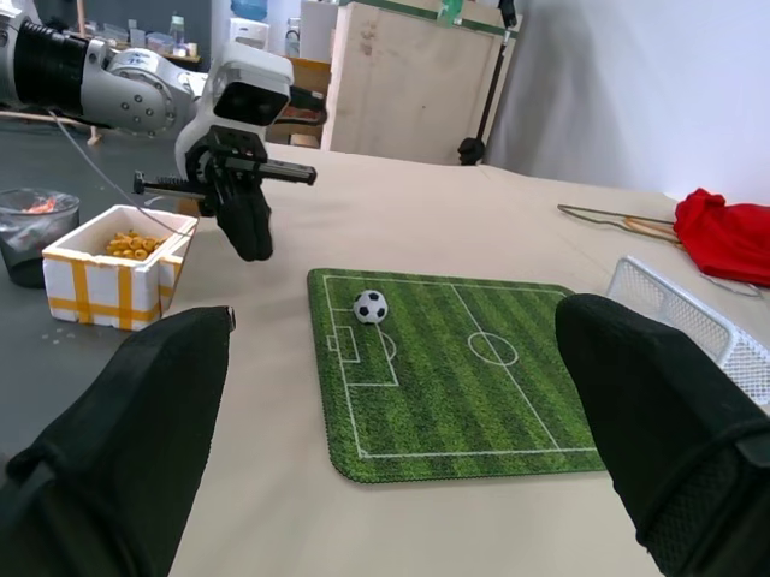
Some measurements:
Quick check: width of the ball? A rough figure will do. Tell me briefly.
Approximately 2 cm.
